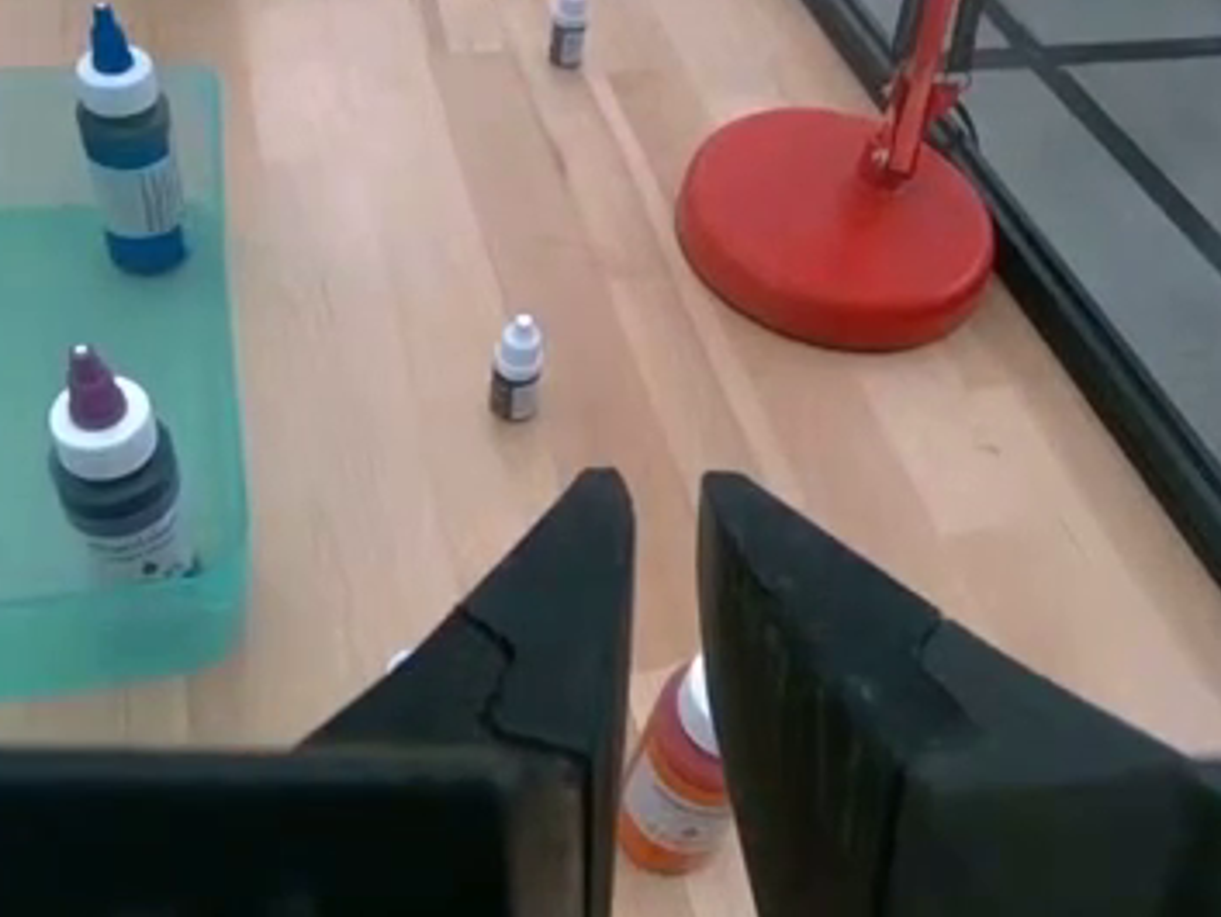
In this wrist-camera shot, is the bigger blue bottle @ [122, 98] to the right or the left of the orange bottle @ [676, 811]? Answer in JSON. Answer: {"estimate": "left"}
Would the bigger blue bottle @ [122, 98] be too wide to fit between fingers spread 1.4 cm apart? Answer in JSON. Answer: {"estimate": true}
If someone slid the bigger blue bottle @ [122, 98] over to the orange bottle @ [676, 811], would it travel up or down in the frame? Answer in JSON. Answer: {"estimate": "down"}
